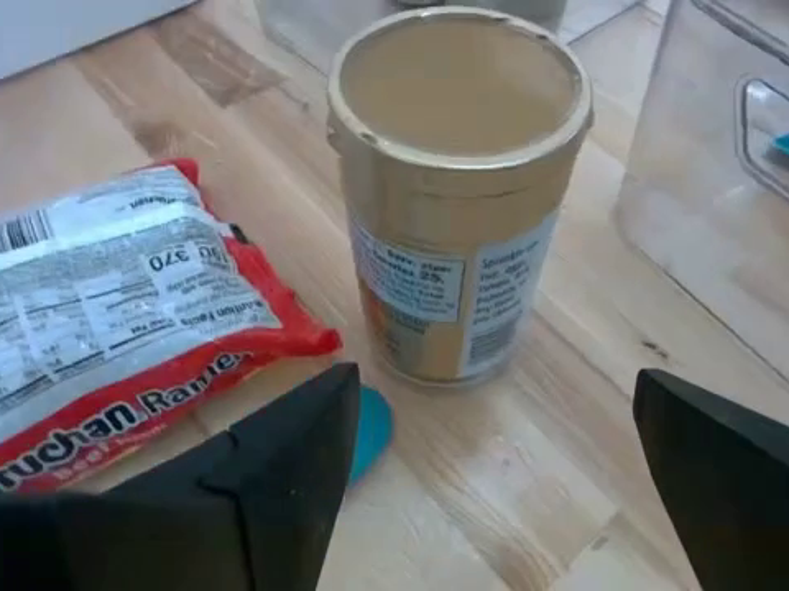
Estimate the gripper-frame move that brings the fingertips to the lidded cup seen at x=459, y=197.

Left: 0.9 cm, then up: 3.7 cm, then forward: 1.2 cm.

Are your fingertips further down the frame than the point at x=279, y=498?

No.

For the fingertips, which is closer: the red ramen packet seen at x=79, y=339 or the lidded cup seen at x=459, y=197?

The lidded cup.

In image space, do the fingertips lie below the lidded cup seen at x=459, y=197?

Yes.

